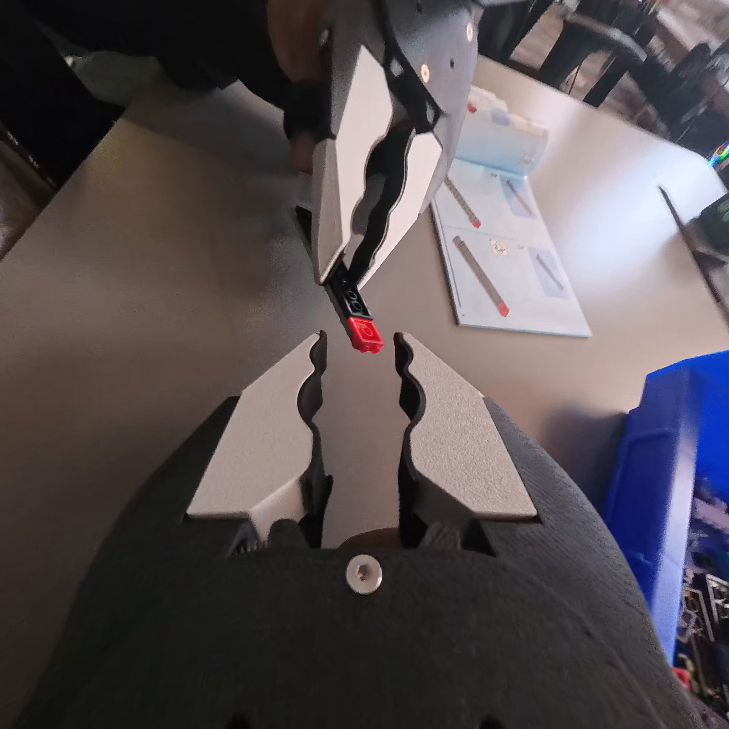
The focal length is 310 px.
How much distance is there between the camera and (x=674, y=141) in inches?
35.85

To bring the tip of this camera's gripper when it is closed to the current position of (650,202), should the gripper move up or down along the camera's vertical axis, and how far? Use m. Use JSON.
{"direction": "up", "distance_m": 0.196}

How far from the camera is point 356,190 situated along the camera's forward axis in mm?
153

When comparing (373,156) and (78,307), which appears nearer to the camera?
(78,307)

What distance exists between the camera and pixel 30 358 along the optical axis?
0.140 m

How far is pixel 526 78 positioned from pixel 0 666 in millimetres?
732

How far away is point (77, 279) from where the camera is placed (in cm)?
16.1

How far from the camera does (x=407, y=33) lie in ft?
0.463

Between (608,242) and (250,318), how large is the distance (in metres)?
0.374

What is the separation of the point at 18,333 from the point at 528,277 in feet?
1.091

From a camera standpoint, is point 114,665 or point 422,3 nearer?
point 114,665

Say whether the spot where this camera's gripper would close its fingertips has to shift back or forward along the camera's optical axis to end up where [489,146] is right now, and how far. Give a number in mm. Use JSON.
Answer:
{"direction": "forward", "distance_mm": 146}

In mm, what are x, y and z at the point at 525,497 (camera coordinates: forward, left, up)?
(67, -36, -29)

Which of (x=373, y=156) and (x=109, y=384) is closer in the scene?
(x=109, y=384)

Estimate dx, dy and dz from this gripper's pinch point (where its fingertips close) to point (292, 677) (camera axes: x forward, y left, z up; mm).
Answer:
(-113, 8, -56)

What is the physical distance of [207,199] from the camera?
206mm

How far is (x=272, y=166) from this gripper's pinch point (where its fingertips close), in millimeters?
174

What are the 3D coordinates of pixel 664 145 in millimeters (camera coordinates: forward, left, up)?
(506, -497, 362)

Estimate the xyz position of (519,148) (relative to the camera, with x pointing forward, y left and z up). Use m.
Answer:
(0.301, -0.153, 0.213)

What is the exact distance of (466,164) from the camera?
12.19 inches

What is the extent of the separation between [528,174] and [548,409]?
278 mm

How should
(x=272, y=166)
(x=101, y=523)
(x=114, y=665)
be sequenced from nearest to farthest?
(x=114, y=665) < (x=101, y=523) < (x=272, y=166)

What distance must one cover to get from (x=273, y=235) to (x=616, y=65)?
2.259m

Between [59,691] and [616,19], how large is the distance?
2.041 m

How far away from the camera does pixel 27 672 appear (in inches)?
4.04

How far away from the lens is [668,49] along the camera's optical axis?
943 millimetres

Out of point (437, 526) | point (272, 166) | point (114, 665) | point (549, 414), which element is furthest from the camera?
point (272, 166)
